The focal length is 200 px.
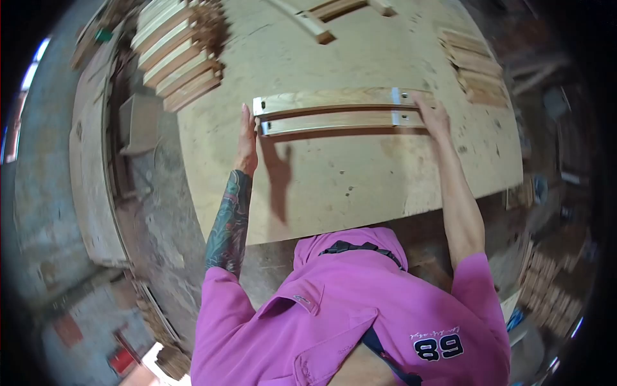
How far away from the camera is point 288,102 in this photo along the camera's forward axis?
412 millimetres

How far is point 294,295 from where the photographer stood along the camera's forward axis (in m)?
0.253

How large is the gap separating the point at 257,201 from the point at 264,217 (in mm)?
48

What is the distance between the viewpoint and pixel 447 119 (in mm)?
324

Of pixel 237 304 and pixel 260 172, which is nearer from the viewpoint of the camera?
pixel 237 304

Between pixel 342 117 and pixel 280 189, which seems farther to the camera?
pixel 280 189

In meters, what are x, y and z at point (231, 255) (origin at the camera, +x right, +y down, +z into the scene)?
(-0.133, 0.099, 0.347)

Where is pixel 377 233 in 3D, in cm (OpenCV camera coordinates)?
(21.1, 8.6, 52.5)

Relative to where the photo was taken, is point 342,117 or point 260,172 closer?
point 342,117

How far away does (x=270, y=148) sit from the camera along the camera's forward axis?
514 mm

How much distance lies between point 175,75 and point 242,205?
49.1cm

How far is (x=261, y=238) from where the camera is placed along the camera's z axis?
567mm

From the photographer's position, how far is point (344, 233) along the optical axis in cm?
52.7

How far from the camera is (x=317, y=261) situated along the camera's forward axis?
1.343 feet

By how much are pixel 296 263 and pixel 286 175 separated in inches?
9.49

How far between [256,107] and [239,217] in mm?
263

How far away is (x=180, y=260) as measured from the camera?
181.8 centimetres

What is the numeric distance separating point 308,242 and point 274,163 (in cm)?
23.9

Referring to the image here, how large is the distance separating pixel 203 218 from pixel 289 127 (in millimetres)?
400

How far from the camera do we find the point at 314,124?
0.449m

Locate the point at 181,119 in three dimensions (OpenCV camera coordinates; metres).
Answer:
(-0.414, -0.285, 0.538)
